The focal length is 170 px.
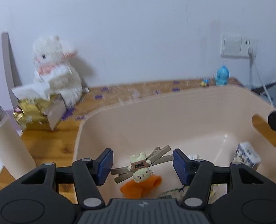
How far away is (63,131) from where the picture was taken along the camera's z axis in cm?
40.8

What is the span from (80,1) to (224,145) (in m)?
0.565

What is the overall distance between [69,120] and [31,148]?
0.437 ft

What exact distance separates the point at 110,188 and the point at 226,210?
0.776 feet

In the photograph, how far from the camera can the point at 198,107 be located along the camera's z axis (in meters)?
0.297

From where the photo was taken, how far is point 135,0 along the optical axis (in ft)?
1.481

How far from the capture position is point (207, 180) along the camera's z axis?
7.5cm

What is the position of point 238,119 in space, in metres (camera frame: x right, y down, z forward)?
(0.199, 0.016, 0.301)

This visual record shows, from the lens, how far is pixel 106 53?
54.6 centimetres

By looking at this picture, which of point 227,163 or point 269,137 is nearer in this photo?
point 227,163

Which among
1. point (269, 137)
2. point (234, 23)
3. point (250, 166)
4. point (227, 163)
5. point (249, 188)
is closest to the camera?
point (249, 188)

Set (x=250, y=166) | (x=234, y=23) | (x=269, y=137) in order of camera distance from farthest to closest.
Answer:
(x=234, y=23)
(x=269, y=137)
(x=250, y=166)

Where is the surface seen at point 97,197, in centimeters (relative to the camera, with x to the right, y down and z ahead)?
(-1.7, 3.6, 6.4)

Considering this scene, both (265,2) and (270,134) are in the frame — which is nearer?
(270,134)

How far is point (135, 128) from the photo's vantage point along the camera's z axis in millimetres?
288

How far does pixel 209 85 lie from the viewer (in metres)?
0.550

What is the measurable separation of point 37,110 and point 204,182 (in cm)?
45.2

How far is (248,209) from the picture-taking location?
4.7 cm

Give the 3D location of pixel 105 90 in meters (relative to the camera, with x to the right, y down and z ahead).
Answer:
(-0.111, -0.073, 0.576)

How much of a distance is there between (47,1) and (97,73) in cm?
32.1

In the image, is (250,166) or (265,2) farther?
(265,2)

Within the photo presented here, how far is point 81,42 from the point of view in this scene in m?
0.518

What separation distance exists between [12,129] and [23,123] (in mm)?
190
